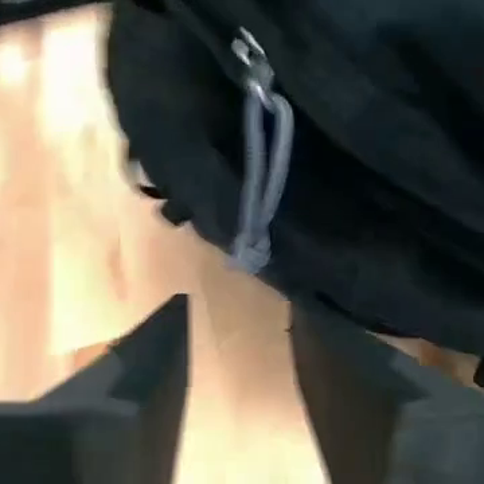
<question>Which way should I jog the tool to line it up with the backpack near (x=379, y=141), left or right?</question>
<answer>right</answer>
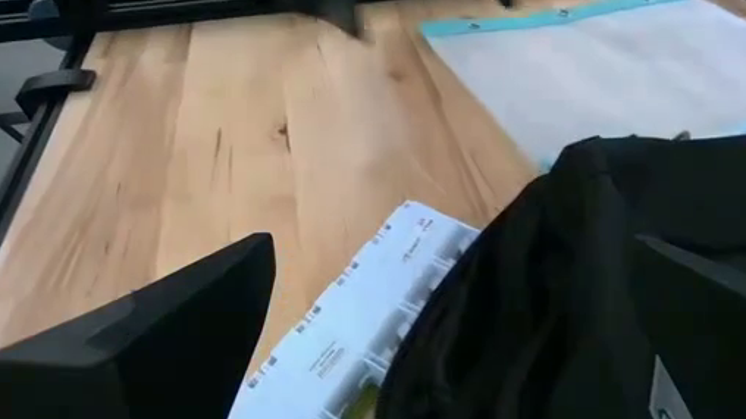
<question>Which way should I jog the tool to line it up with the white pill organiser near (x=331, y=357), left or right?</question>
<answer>left</answer>
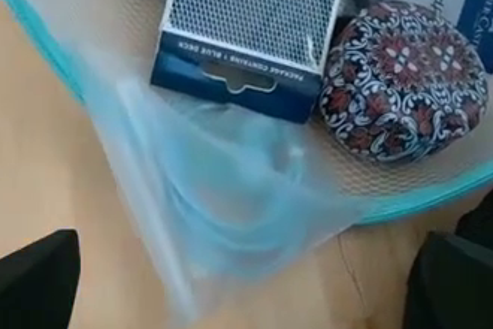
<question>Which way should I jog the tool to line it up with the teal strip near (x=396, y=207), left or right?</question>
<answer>right</answer>
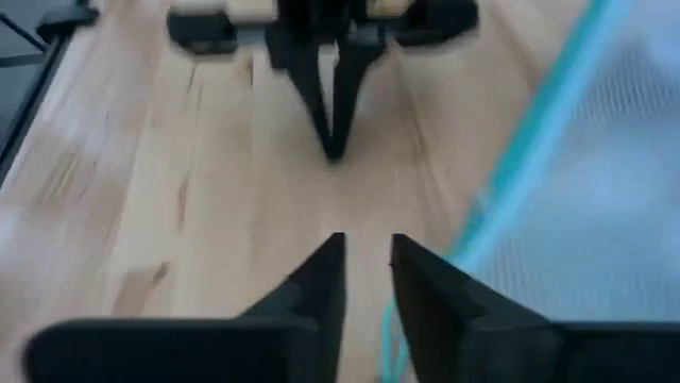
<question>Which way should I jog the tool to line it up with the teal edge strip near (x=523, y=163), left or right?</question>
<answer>right</answer>
